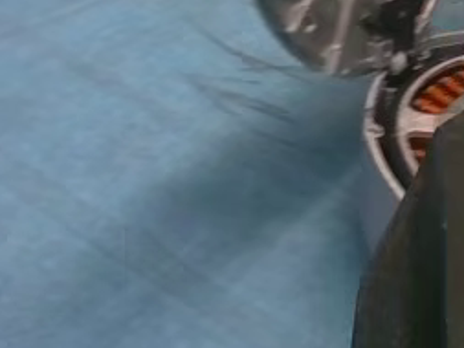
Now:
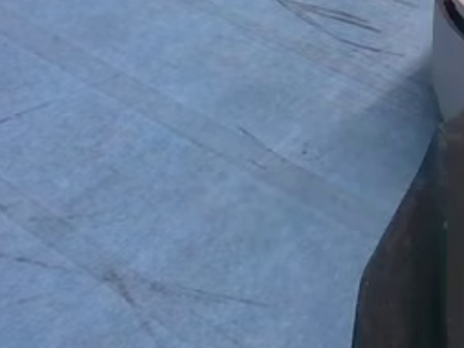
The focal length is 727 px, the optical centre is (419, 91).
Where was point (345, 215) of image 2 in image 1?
[245, 330]
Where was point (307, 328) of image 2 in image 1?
out of view
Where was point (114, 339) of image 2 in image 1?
out of view
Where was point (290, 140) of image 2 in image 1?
[195, 244]
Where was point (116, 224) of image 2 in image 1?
[1, 342]
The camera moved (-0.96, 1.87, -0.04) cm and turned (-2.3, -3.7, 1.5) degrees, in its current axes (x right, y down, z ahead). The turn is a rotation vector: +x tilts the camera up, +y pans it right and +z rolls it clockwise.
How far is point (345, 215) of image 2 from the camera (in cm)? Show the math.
Match in image 1: (245, 330)
Lens distortion: small
Without the rotation = (245, 330) rotated by (2.3, 3.7, -1.5) degrees = (302, 299)
Shift in y = 299 - 215 = 84 px
Pixels from centre = 299 - 91 = 208 px
Depth = (focal length × move down - pixels from centre × move ahead) / shift = (727 × 1.87 - 208 × (-0.04)) / 84 = (1359.49 - (-8.32)) / 84 = 1367.81 / 84 = 16.3 cm
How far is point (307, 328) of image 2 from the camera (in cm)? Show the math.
Match in image 1: out of view, so can't triangulate
Depth ≈ 13.5 cm
